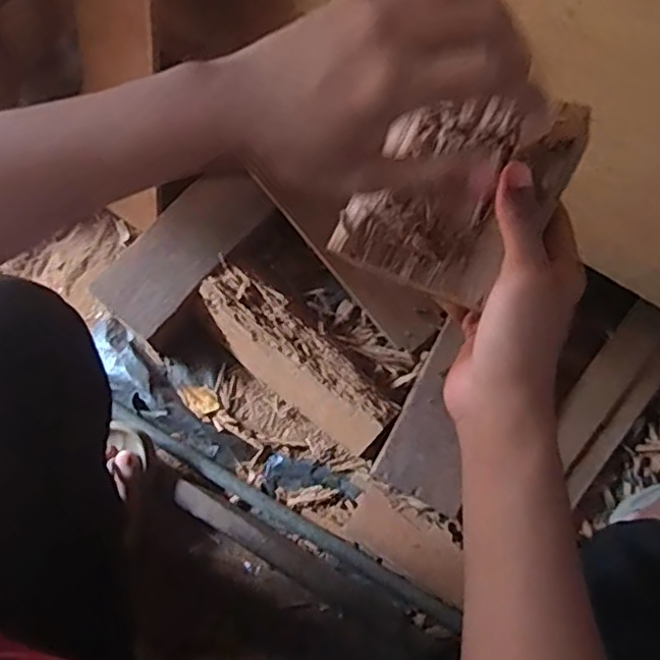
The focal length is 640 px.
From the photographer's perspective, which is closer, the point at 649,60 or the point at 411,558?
the point at 649,60

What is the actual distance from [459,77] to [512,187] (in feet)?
0.273

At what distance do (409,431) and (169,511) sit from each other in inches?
13.09

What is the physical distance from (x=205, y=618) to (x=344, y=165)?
2.256ft

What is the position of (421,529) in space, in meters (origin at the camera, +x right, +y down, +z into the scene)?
(0.115, 0.251, 0.805)

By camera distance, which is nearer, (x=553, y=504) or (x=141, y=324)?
(x=553, y=504)

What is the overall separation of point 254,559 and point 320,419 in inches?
7.89

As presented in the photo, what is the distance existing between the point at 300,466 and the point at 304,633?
0.669 feet

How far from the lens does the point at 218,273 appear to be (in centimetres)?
87.5

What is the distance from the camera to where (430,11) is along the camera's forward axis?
28.6cm

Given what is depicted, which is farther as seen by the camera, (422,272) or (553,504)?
(422,272)

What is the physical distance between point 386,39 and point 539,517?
245 mm

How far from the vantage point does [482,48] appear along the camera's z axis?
11.09 inches

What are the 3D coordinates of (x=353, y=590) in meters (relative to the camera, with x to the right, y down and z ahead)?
(0.030, 0.330, 0.809)

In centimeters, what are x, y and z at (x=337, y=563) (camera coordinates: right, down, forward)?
(1.0, 30.1, 82.0)

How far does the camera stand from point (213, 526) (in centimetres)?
81.5

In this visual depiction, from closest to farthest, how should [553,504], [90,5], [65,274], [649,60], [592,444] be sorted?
[553,504] → [649,60] → [90,5] → [592,444] → [65,274]

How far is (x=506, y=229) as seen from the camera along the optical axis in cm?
34.4

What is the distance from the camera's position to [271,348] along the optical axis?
33.90 inches

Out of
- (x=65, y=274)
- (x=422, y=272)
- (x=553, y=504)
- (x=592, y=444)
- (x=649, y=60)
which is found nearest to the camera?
(x=553, y=504)

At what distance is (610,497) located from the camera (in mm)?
852

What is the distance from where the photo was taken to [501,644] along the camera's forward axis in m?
0.332

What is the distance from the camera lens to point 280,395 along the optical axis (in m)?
0.880
